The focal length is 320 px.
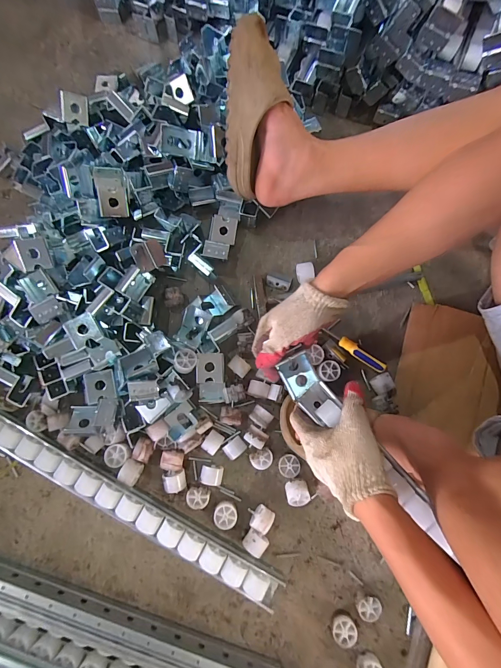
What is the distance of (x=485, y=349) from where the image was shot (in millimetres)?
537

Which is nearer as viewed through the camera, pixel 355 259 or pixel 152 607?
pixel 355 259

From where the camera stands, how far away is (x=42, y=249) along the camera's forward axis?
0.496 meters

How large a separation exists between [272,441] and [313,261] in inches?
13.21

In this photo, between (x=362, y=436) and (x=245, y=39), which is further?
(x=245, y=39)

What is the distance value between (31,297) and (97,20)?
0.676m

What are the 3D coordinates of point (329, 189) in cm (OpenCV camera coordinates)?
(12.9, -23.4, 51.3)

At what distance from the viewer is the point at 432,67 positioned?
524 millimetres

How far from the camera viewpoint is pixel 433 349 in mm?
552

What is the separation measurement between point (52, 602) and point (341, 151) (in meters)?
0.776

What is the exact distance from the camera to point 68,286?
0.533m

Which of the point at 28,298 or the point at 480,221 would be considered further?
the point at 28,298

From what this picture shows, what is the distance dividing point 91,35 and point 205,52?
0.277 metres

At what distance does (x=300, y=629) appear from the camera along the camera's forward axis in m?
0.481

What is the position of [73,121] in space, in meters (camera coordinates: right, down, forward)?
(-0.334, -0.400, 0.597)

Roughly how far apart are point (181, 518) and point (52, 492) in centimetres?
21.5

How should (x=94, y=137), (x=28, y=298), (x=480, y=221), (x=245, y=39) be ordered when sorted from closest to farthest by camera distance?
1. (x=480, y=221)
2. (x=245, y=39)
3. (x=28, y=298)
4. (x=94, y=137)

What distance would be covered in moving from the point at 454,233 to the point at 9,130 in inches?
33.40

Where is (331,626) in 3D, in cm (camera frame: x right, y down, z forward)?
(12.1, 43.7, 47.3)

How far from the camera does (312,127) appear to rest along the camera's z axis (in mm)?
606

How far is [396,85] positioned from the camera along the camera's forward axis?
1.981ft

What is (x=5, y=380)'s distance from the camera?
0.506m

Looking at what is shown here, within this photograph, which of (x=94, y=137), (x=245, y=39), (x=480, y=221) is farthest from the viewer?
(x=94, y=137)
